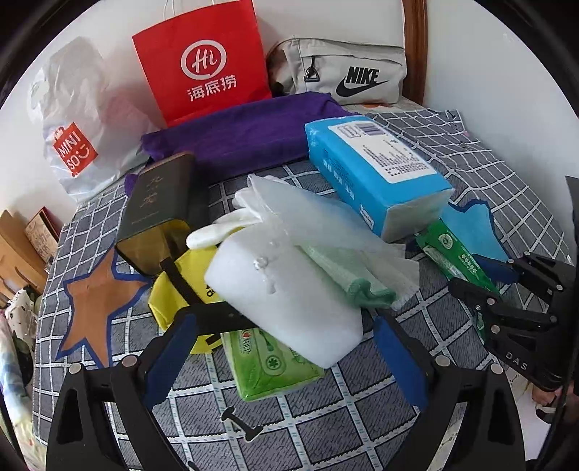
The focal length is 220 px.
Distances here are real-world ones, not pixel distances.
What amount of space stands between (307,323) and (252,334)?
39 millimetres

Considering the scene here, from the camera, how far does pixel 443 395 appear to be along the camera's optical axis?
46mm

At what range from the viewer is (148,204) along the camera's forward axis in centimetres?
17.0

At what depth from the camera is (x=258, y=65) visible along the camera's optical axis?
314 millimetres

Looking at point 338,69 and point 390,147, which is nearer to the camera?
point 390,147

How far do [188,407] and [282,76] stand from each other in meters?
0.54

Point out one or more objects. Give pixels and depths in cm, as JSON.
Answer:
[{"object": "yellow pouch", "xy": [170, 301], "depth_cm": 15.0}, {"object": "white foam block", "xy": [282, 304], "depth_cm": 11.4}, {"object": "grey Nike bag", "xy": [344, 73], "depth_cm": 34.2}, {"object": "purple towel", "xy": [246, 134], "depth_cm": 33.9}, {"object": "light green wipes pack", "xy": [264, 366], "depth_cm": 11.8}, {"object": "green cloth", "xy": [326, 261], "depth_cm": 12.7}]

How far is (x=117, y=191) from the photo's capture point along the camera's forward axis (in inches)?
12.27

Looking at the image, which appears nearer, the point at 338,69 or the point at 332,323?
the point at 332,323

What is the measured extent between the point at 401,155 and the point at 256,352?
0.678 ft

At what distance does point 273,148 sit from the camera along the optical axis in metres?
0.25

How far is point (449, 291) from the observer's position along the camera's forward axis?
0.15m

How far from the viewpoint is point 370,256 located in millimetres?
162

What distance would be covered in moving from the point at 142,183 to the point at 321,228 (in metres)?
0.19

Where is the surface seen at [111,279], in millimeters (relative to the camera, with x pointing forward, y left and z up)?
(203, 207, -32)

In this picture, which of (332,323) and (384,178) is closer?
(332,323)

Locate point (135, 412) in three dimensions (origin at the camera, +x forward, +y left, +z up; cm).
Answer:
(4.0, 4.4, -4.7)

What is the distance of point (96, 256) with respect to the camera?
0.754ft
